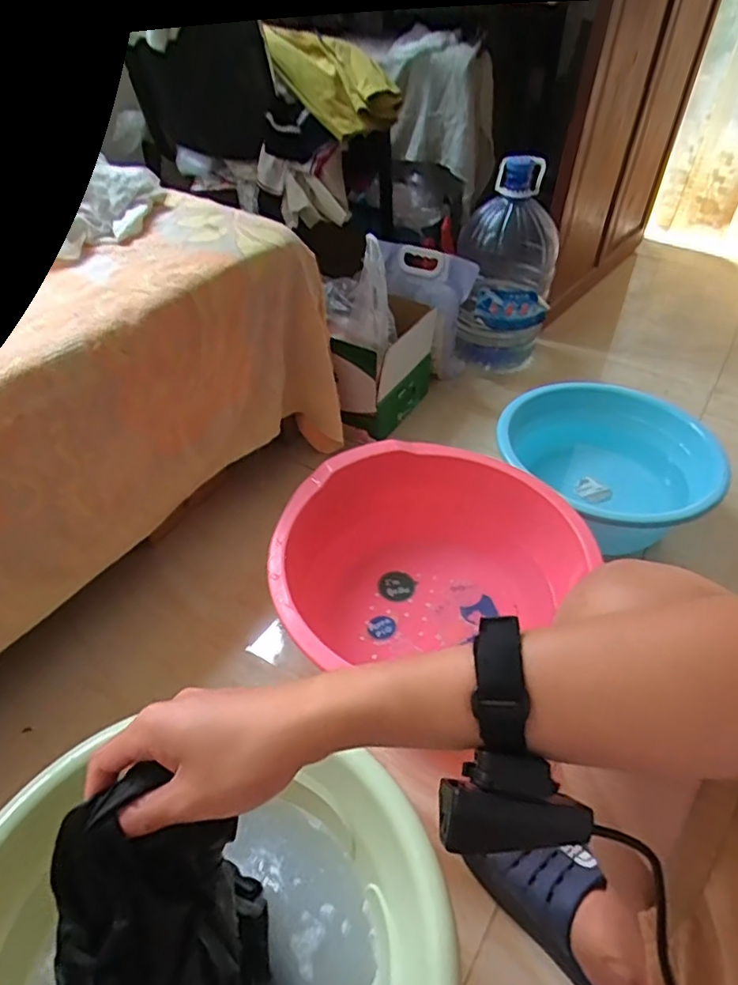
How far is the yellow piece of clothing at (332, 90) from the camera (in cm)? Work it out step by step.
Edges: (263, 23), (385, 130)
Physical span ≈ 34.1 cm
Span in the image = √((385 - 263)² + (130 - 23)²) = 162 px
Focal length ≈ 580 px
Depth = focal length · physical span / span in the image = 580 · 34.1 / 162 = 122.1 cm
